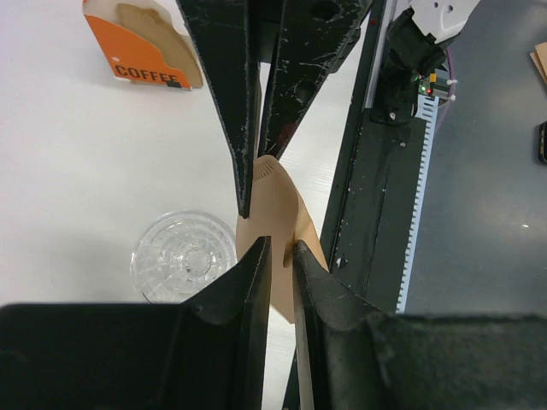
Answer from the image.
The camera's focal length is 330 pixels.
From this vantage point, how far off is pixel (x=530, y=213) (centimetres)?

57.5

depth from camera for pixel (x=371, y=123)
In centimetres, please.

58.0

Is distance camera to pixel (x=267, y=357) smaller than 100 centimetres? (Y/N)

Y

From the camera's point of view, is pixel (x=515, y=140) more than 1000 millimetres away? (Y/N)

N

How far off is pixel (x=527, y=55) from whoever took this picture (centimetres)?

62.6

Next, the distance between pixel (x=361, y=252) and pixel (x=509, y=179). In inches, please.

11.9

